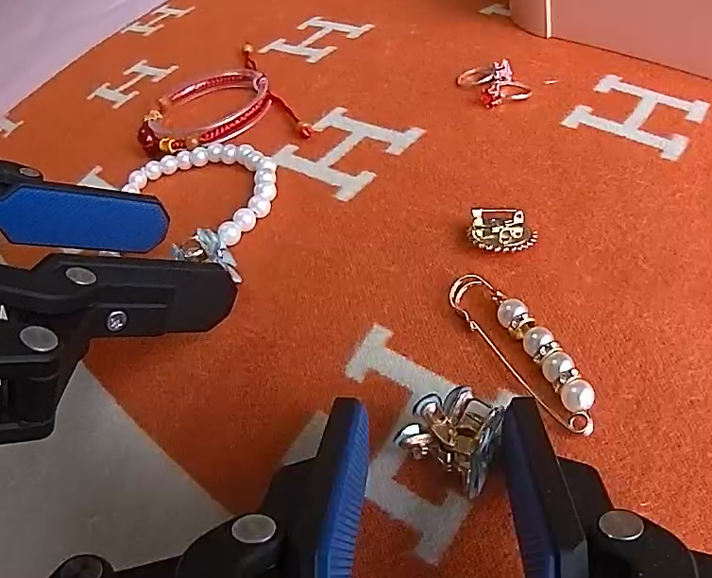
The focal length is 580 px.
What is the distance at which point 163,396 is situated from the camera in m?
0.154

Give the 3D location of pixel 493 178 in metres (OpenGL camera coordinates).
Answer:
(0.044, 0.036, -0.182)

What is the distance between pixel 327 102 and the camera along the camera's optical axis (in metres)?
0.236

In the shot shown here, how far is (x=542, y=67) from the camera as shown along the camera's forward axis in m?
0.222

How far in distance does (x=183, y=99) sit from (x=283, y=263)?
0.136 metres

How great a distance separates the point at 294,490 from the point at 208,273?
70mm

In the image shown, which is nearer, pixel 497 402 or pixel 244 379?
pixel 497 402

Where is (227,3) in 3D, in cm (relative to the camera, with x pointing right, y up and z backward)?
(-9.5, 19.7, -36.3)

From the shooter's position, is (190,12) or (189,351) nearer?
(189,351)

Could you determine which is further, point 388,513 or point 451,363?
point 451,363

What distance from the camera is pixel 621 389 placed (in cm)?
12.4

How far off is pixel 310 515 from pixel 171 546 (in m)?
0.061

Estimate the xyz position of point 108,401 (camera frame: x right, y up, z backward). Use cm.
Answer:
(-7.3, -3.3, -15.7)

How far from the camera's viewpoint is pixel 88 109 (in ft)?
0.978

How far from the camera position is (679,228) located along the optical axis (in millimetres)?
151

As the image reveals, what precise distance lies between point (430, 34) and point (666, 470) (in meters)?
0.228

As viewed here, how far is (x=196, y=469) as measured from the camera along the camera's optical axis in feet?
0.449

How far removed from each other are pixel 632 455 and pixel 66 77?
0.400 m

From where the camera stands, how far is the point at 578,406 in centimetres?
12.1

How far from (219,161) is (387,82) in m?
0.079

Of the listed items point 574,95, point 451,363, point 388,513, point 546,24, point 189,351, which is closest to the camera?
point 388,513

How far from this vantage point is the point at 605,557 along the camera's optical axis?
69 mm

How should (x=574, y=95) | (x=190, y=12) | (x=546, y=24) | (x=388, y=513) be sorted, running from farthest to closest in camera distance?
1. (x=190, y=12)
2. (x=546, y=24)
3. (x=574, y=95)
4. (x=388, y=513)
